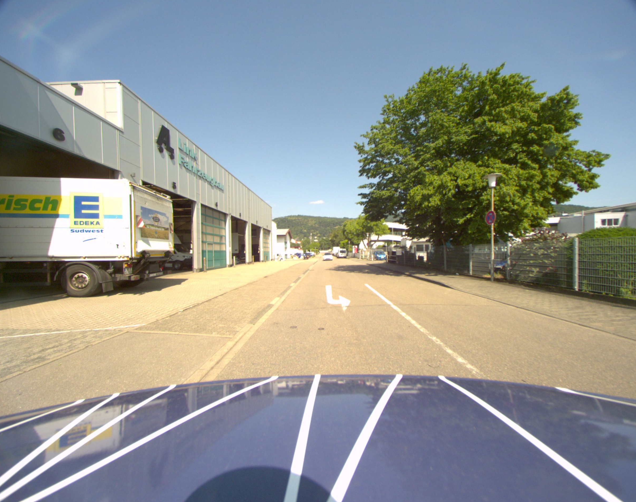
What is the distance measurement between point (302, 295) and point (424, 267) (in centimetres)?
1258

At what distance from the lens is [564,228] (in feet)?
180

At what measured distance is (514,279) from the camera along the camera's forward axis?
9.42 metres

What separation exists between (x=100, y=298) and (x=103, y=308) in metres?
1.87

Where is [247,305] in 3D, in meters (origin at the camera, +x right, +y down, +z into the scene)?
(-2.19, 1.71, 7.49)

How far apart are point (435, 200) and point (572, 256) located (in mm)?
5492

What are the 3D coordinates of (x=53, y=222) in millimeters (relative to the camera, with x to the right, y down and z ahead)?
(-7779, -829, 7095)

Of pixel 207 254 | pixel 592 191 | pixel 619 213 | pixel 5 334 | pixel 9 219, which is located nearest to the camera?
pixel 5 334

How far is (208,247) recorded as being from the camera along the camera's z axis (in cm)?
1807

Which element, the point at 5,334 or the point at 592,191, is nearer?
the point at 5,334

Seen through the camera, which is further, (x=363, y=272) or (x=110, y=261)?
(x=363, y=272)

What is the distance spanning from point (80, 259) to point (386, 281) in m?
12.3

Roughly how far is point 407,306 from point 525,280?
208 inches

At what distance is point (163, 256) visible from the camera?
9194mm

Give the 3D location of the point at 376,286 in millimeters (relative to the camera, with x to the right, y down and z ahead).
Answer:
(2674, 1638, 10961)

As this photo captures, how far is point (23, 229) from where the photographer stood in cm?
703

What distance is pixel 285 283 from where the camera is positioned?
12.9 m

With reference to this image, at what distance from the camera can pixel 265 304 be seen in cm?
760

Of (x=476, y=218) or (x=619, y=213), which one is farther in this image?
(x=619, y=213)

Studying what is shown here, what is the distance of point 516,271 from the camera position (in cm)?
929

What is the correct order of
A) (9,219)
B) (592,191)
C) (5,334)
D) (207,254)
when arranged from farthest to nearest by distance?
(207,254) > (592,191) > (9,219) > (5,334)

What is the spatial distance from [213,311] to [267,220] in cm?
2919

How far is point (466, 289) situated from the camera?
9.82 meters
